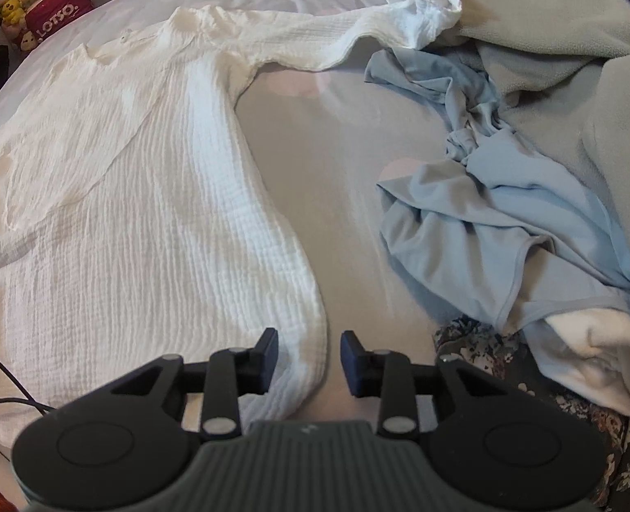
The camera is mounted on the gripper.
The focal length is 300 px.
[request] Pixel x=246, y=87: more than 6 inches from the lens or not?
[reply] yes
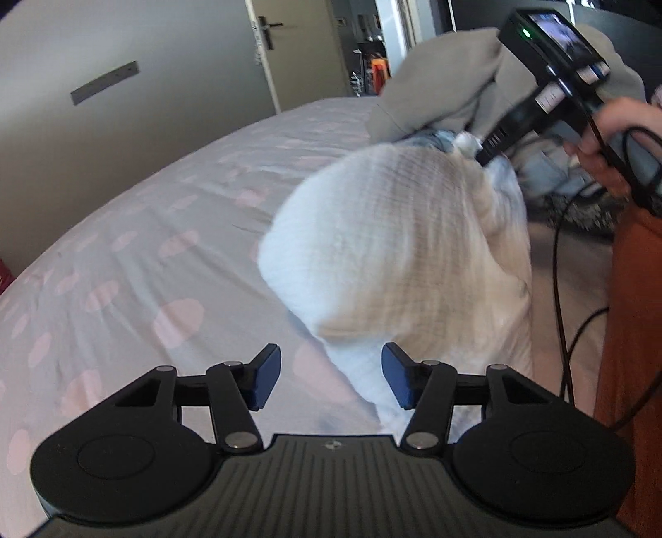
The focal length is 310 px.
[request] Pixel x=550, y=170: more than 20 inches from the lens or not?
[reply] no
